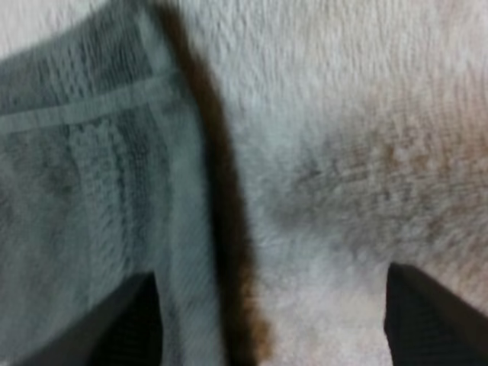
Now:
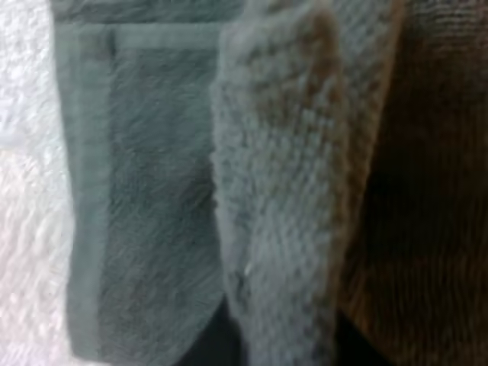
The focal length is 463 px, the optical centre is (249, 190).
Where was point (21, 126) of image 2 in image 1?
out of view
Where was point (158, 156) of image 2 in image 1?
out of view
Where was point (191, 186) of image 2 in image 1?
[10, 232]
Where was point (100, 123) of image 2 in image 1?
out of view
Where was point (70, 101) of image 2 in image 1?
out of view
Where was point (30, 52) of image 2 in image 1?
out of view
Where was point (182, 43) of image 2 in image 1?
out of view
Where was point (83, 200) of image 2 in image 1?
out of view
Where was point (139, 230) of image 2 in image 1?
out of view
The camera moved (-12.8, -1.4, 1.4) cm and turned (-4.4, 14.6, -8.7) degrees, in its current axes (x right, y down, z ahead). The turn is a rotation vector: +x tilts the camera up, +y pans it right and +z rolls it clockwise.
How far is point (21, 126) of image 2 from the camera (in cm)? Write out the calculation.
Same point in image 1: out of view, so can't triangulate
Depth by eye ≈ 19.4 cm
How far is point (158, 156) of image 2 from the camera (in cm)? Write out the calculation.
Same point in image 1: out of view, so can't triangulate
Depth by eye ≈ 15.4 cm
